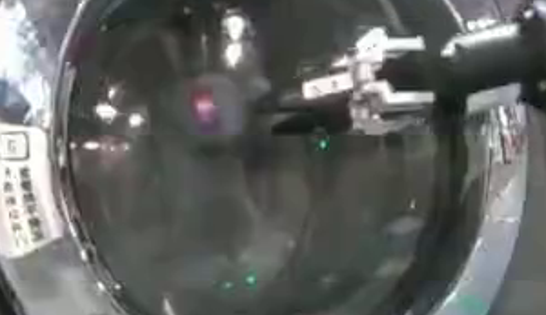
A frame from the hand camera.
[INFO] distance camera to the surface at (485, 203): 65.8 centimetres
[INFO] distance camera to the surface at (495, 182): 66.7 centimetres
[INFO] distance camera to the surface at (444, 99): 35.7 centimetres
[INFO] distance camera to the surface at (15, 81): 49.3 centimetres
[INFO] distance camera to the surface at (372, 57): 33.7 centimetres
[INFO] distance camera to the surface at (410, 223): 67.3 centimetres
